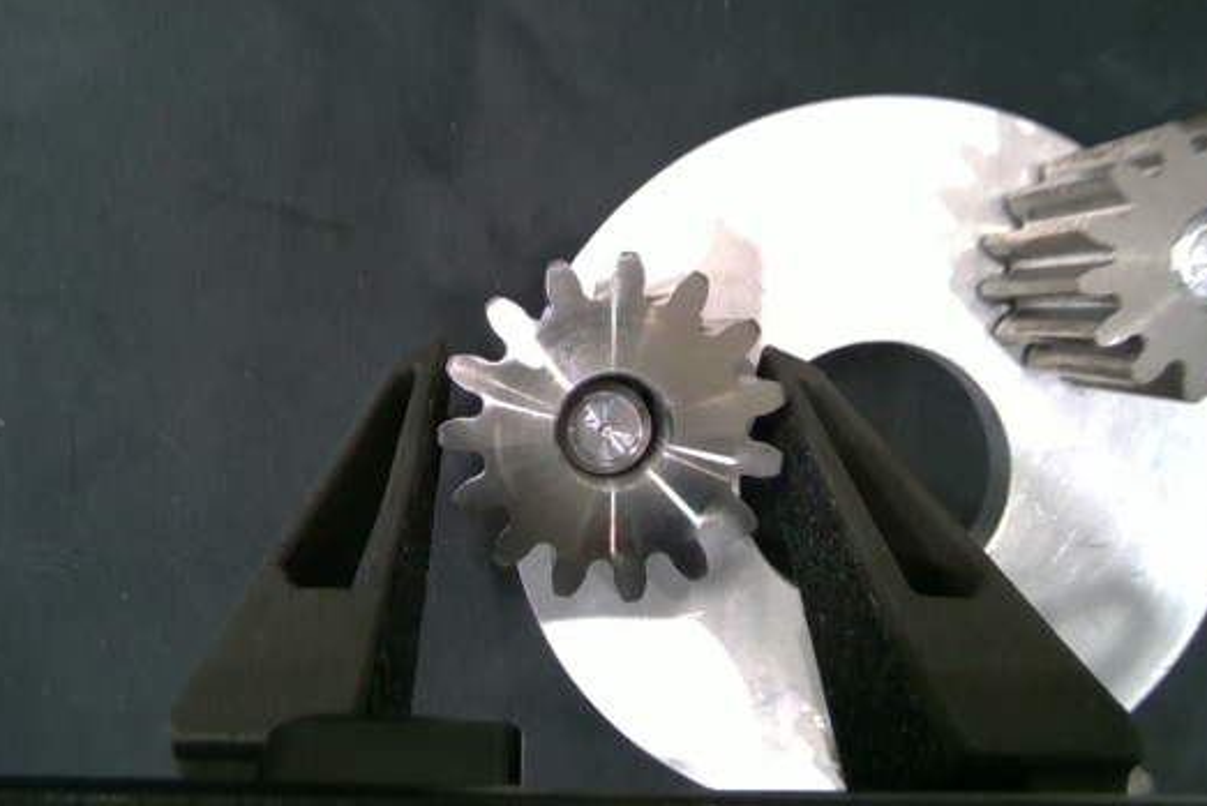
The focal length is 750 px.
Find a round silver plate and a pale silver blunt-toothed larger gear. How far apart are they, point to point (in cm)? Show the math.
Round silver plate: pixel (829, 209), depth: about 13.5 cm
Pale silver blunt-toothed larger gear: pixel (619, 391), depth: about 10.7 cm
Offset across the image: about 5.2 cm
Depth offset = 13.5 - 10.7 = 2.8 cm
Total distance = sqrt(offset across the image^2 + depth offset^2) = sqrt(5.2^2 + 2.8^2) = 5.9 cm
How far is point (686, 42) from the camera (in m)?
0.14
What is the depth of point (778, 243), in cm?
13.5
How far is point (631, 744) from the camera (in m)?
0.15
